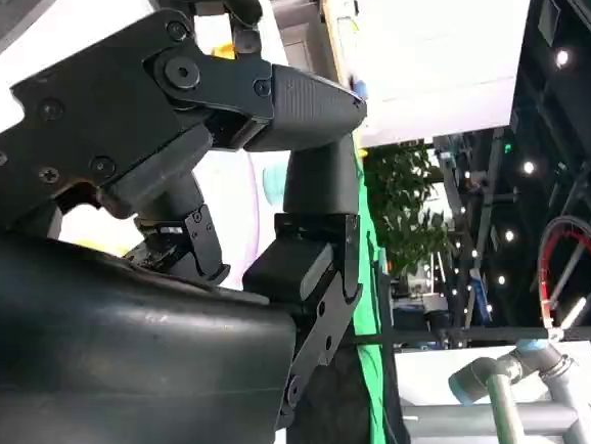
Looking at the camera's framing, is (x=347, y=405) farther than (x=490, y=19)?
No

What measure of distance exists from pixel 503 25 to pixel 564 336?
1894mm

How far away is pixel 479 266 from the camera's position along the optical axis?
16.643ft

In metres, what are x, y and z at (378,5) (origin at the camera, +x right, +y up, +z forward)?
(0.428, 1.113, 2.061)

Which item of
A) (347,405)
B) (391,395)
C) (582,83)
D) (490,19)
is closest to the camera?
(347,405)

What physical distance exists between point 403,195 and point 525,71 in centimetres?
176.9

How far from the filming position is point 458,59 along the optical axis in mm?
2270

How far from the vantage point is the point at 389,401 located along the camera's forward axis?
42.27 inches

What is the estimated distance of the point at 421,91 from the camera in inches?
95.77

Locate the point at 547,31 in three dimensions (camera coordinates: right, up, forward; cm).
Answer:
(231.6, 175.8, 365.0)

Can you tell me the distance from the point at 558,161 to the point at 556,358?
3303 mm

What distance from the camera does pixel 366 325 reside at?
1032 mm

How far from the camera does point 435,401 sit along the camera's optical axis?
184.2 cm

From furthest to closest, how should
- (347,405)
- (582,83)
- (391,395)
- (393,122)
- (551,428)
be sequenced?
1. (582,83)
2. (393,122)
3. (551,428)
4. (391,395)
5. (347,405)

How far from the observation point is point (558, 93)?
3.650m

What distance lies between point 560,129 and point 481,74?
212.4 cm

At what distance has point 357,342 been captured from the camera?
0.922 m

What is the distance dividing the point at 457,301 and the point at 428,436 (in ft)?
12.952

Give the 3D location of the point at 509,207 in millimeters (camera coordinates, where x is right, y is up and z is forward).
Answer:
(2544, 177, 4708)

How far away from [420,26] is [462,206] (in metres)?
3.115

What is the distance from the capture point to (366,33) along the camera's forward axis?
2.170 metres

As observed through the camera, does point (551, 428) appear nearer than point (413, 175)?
Yes

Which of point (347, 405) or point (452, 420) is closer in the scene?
point (347, 405)
